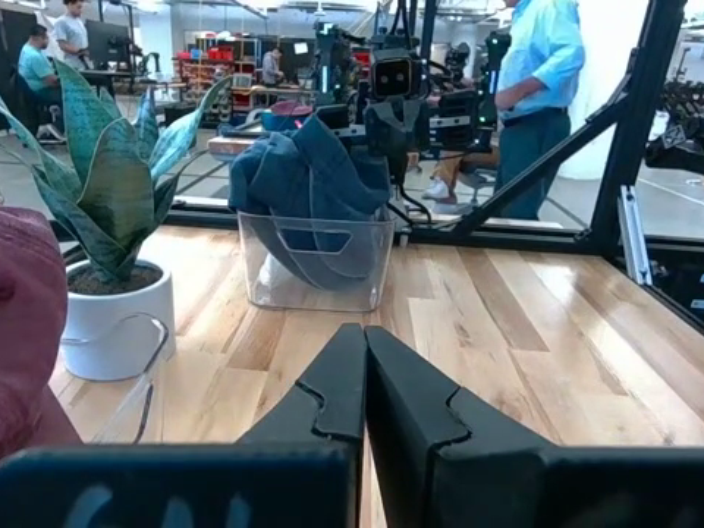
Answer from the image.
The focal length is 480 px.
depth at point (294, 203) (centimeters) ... 51
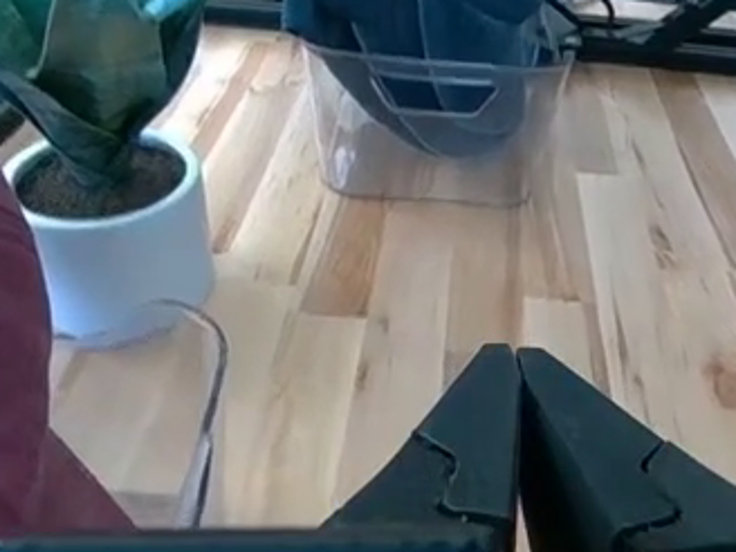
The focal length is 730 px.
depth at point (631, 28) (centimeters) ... 70
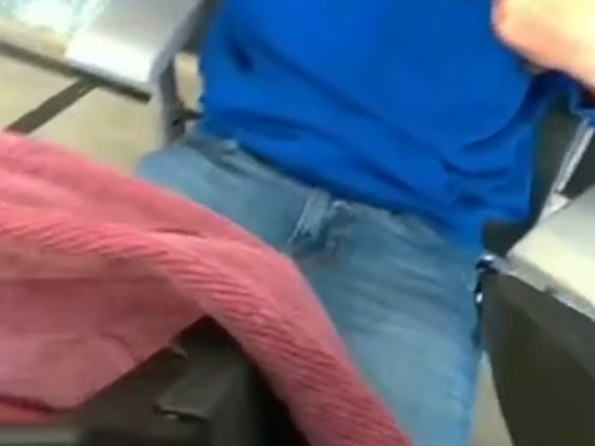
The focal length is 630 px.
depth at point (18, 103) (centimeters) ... 187
